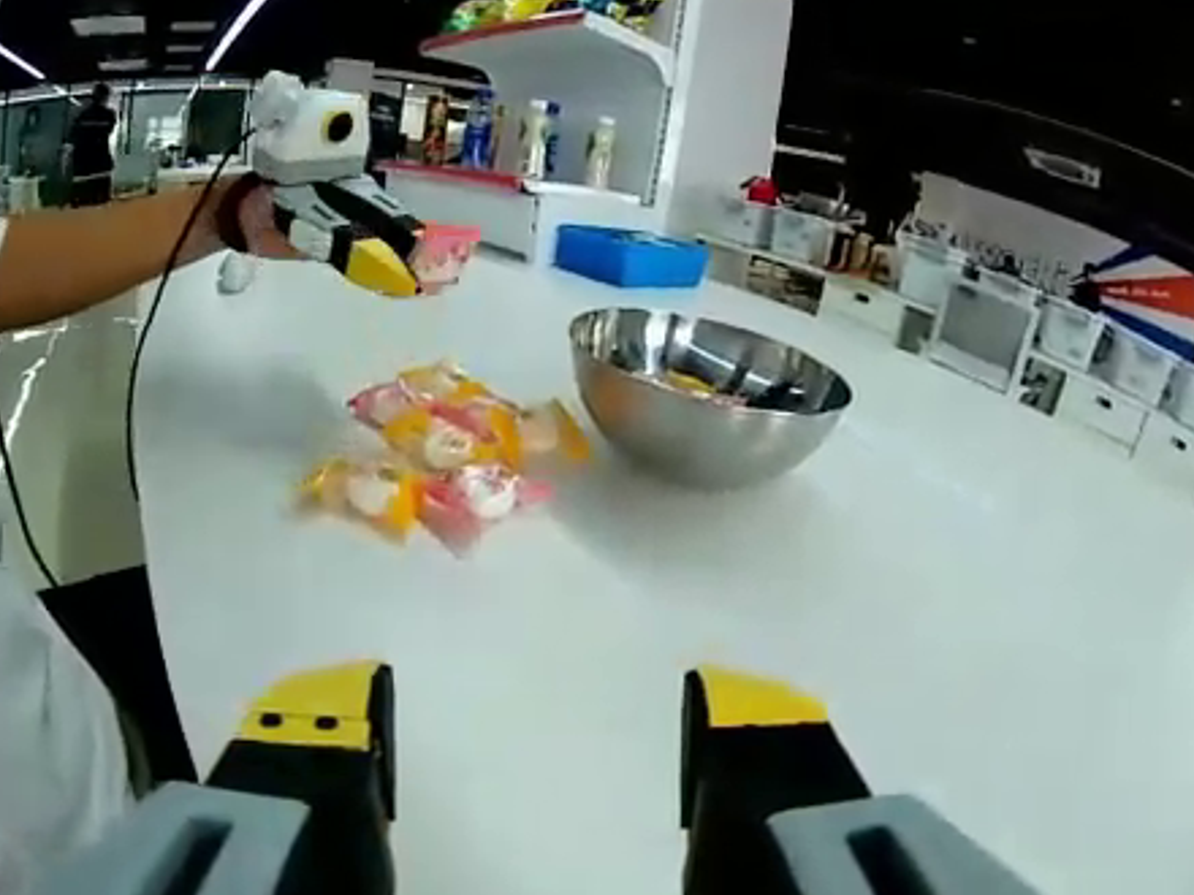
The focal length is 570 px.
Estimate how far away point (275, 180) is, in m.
0.346
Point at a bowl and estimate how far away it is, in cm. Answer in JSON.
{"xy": [690, 351], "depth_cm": 45.2}
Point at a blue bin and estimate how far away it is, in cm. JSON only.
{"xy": [636, 259], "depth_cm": 102.9}
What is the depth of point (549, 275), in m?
1.044
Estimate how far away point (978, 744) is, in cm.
17.7
